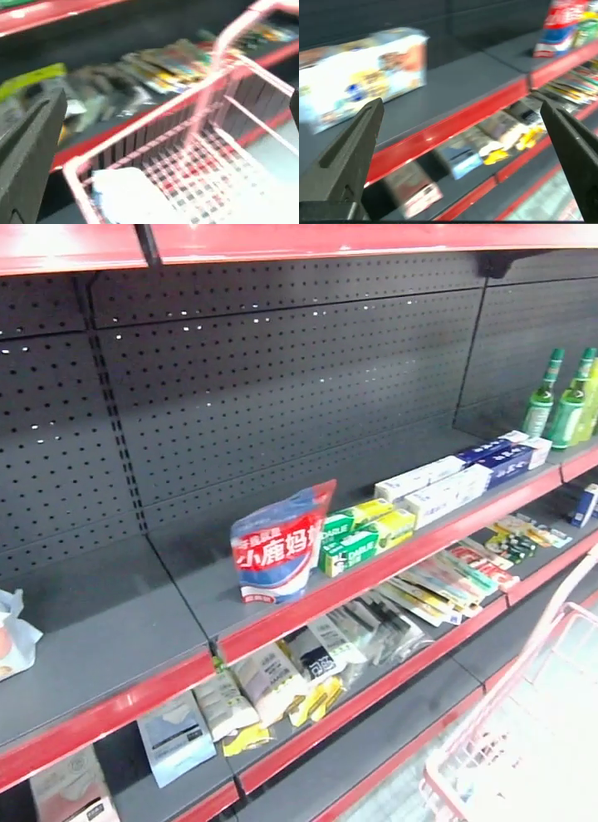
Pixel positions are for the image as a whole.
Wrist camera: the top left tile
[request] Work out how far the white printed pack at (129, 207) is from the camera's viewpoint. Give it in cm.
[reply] 50.6cm
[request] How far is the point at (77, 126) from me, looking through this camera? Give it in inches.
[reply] 33.2in
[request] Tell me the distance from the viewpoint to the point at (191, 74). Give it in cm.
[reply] 101.3cm
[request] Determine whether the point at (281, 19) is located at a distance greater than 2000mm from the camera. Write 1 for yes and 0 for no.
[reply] 0
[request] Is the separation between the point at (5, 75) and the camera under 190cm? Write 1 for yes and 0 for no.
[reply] 1
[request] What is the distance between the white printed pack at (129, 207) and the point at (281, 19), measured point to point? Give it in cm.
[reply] 113.6cm
